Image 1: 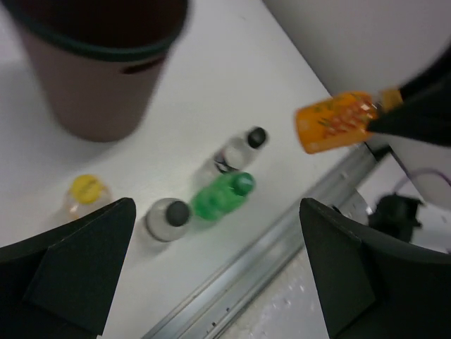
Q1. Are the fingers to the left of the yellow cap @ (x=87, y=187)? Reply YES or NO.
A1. NO

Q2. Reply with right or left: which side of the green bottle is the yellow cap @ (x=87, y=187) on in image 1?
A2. left

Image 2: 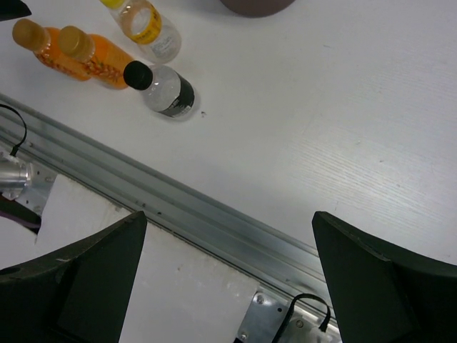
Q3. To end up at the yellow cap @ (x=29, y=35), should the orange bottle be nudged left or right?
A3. left

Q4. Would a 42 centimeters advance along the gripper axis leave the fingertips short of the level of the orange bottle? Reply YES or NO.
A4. NO

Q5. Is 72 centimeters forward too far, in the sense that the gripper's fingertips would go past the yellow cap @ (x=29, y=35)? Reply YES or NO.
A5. YES

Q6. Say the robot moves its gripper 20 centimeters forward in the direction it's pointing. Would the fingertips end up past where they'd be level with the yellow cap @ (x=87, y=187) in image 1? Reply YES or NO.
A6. YES

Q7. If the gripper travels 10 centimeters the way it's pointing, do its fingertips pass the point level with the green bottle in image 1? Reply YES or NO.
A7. NO

